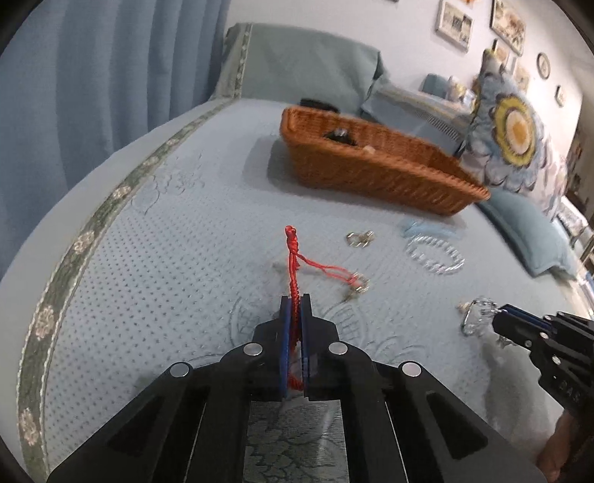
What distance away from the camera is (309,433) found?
0.086m

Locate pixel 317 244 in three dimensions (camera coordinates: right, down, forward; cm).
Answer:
(1.6, 0.3, 18.8)

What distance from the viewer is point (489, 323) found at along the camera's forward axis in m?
0.149

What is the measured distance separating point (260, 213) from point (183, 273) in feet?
0.292

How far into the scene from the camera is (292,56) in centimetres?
88.8

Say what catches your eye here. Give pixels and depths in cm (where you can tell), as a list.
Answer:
- brown wicker basket (373, 171): 22.9 cm
- red cord bracelet (293, 259)
- small charm (356, 284): 16.3 cm

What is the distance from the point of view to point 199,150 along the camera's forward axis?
0.306 m

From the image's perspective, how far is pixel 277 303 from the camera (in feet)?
0.462

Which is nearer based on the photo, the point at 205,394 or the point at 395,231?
the point at 205,394

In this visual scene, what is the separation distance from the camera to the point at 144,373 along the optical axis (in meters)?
0.090

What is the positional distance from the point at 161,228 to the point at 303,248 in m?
0.120

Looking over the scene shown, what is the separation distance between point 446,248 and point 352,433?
0.236 m

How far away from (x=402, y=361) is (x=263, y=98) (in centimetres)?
116.7

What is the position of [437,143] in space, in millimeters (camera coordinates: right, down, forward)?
(403, -283, 545)

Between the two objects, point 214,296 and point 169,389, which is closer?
point 169,389

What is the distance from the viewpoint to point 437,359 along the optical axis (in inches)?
4.86

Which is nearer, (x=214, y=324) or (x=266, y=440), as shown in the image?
(x=266, y=440)

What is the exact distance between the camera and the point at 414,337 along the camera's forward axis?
0.444ft
